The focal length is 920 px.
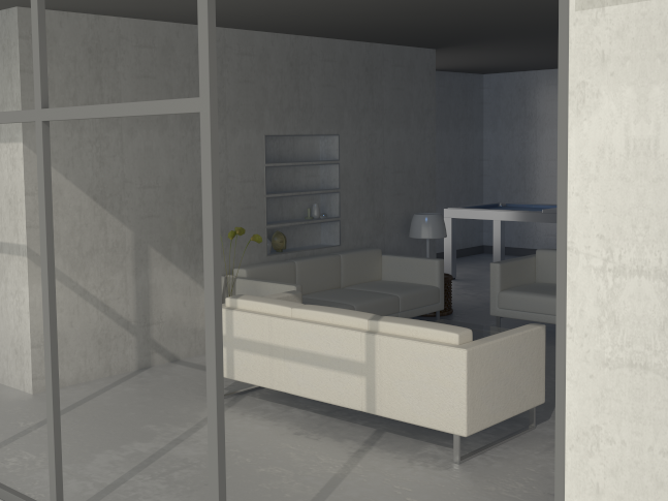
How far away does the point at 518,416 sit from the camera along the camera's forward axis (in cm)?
546

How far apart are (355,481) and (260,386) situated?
1.75 meters

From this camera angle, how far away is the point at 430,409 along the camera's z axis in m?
4.72

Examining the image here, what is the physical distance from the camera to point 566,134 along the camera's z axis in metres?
2.19

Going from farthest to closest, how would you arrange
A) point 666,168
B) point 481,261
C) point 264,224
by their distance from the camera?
1. point 481,261
2. point 264,224
3. point 666,168

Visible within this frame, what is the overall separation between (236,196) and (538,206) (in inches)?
195

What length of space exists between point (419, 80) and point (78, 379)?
4.55 metres

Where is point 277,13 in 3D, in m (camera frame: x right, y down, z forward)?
(-0.39, -1.64, 6.28)

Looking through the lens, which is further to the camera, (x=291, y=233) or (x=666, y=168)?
(x=291, y=233)

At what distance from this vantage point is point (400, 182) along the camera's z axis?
8.80 metres

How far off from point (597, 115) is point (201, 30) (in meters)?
1.39

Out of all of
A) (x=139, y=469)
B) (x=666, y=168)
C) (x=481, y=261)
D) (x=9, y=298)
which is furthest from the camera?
(x=481, y=261)

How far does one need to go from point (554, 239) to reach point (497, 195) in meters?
1.02

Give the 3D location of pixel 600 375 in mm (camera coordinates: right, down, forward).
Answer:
(613, 288, 2191)

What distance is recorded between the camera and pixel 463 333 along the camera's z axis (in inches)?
184

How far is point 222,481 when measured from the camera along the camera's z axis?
3141 millimetres

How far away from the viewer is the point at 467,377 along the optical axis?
457 cm

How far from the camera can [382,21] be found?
6.83 meters

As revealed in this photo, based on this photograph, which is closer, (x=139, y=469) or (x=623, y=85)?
(x=623, y=85)

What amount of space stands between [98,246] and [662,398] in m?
4.73

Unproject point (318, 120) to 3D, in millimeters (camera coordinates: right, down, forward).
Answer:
(-134, -1117, 7846)

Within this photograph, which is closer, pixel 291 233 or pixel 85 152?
pixel 85 152

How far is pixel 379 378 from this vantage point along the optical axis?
16.1 feet
